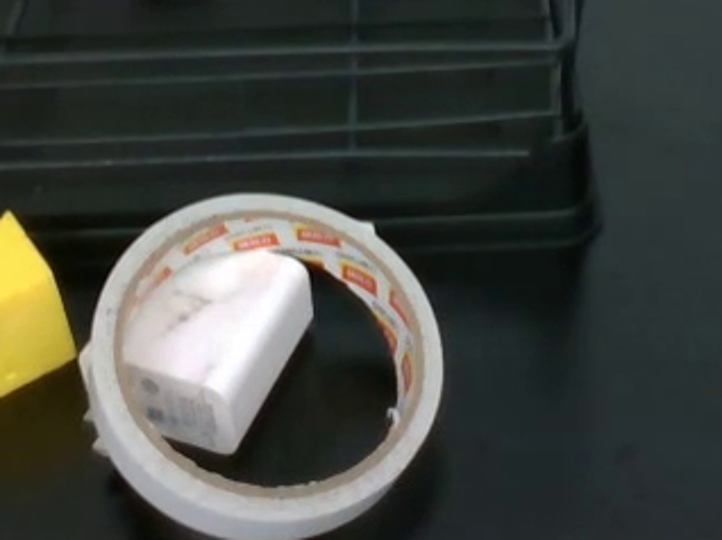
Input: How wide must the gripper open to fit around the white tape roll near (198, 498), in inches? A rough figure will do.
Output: approximately 4 inches
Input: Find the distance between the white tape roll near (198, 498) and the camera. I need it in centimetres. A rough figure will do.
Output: approximately 34 centimetres
